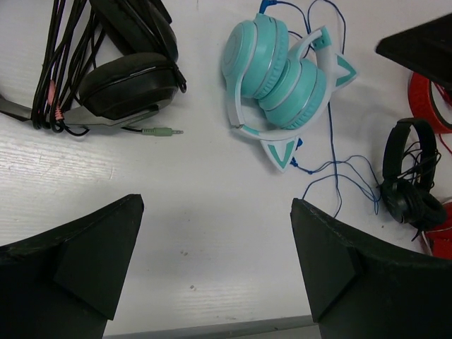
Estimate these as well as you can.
### side-to-side offset of the ear cup at column 137, row 82 from fingertips
6.8 cm left.

### How far must the arm move sideways so the gripper is aligned with the headphones at column 410, row 204?
27.1 cm right.

### Measured only along the gripper's pointing direction, how far away from the fingertips is the ear cup at column 137, row 82?
11.9 cm.

### With 20 cm more along my pointing direction, would I still be short of the headphones at column 410, row 204?
Nope.

